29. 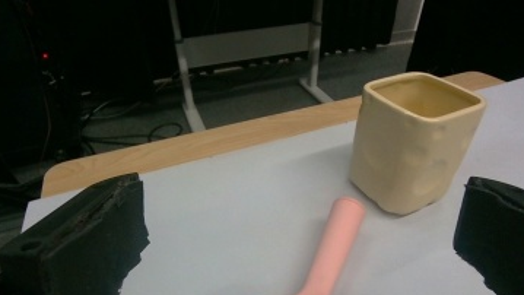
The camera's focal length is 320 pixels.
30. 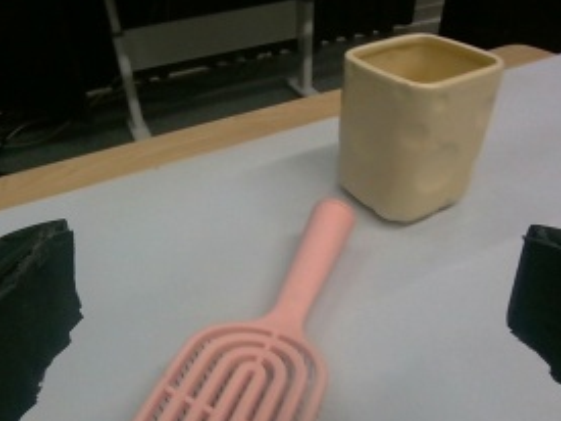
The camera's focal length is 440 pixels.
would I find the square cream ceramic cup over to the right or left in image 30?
right

